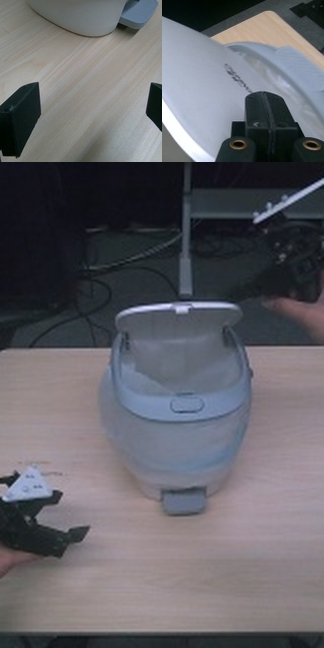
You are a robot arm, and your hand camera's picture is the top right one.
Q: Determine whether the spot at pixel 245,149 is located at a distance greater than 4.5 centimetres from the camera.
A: yes
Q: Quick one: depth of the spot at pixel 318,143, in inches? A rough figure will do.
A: approx. 3 inches
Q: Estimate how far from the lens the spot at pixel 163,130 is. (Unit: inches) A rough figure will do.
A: approx. 10 inches
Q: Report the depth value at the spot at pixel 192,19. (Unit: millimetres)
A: approx. 1476 millimetres
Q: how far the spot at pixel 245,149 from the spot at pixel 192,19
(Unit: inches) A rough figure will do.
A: approx. 60 inches
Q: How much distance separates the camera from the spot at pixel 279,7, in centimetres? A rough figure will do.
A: approx. 169 centimetres
